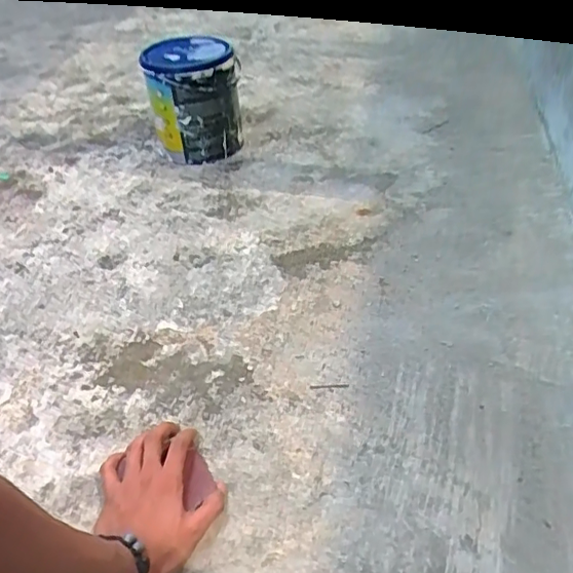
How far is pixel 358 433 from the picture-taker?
676 millimetres

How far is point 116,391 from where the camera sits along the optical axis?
2.432 ft

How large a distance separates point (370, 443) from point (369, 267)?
29.7 centimetres

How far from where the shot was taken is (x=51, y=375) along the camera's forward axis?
2.500ft

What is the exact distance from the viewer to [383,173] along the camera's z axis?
1.115 meters

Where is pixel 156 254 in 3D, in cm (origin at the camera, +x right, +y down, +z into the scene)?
(-20.8, -5.2, 93.7)

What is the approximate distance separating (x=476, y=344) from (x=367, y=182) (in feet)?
1.321

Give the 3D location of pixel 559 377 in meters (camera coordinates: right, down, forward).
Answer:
(0.341, 0.114, 0.731)

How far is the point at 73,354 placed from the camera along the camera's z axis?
78.9cm

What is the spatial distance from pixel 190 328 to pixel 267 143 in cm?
49.6

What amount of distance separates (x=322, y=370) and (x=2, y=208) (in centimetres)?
68.3

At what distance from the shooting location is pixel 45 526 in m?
0.427

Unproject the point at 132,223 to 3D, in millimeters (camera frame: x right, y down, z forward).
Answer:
(-263, -108, 1002)

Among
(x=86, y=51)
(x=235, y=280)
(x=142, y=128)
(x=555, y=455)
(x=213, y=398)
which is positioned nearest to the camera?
(x=555, y=455)

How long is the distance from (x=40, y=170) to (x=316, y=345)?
69.2cm

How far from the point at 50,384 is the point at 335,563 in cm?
42.0

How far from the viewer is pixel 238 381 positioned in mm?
742

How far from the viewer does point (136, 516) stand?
568 mm

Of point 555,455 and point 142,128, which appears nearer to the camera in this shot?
point 555,455

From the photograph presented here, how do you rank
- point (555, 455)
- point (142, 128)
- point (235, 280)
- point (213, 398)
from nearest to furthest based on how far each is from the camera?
point (555, 455) → point (213, 398) → point (235, 280) → point (142, 128)

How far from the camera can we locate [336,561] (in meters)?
0.572

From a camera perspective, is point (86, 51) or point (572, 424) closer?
point (572, 424)

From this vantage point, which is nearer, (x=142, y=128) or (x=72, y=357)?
(x=72, y=357)
